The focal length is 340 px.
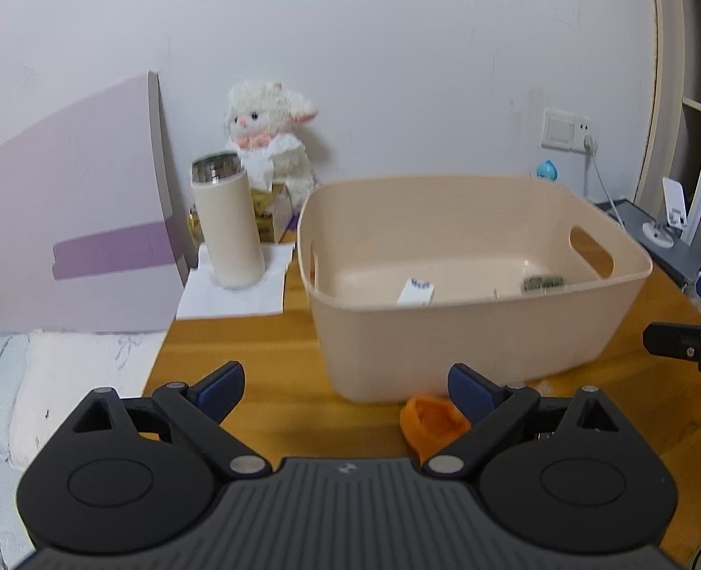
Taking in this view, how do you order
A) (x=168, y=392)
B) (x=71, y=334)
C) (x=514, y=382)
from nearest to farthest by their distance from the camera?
(x=168, y=392), (x=514, y=382), (x=71, y=334)

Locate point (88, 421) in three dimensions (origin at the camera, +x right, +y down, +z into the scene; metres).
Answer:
(-0.075, 0.039, 0.069)

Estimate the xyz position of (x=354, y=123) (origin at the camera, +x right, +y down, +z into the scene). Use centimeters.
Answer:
(0.8, -30.7, 59.6)

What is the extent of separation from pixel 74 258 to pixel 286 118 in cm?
56.8

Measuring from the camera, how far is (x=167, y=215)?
57.8 centimetres

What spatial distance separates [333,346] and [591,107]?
32.15 inches

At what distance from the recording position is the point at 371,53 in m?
0.51

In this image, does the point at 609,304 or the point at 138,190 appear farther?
the point at 138,190

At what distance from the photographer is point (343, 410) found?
0.864 feet

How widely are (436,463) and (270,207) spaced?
43.4cm

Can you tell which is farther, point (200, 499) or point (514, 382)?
point (514, 382)

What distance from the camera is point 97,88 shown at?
0.46 meters

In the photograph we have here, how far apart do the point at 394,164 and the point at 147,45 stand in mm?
569

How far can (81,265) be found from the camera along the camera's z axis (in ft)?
1.92

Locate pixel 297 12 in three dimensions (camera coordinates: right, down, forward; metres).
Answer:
(-0.094, -0.486, 0.452)

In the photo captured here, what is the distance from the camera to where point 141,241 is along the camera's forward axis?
0.58 metres

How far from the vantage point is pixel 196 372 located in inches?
11.68

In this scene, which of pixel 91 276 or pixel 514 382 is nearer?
pixel 514 382

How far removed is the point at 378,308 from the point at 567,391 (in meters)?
0.22

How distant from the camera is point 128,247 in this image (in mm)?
581

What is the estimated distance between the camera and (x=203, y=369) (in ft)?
0.98

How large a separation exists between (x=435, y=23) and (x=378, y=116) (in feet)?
0.74

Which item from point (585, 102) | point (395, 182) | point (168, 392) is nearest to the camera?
point (168, 392)
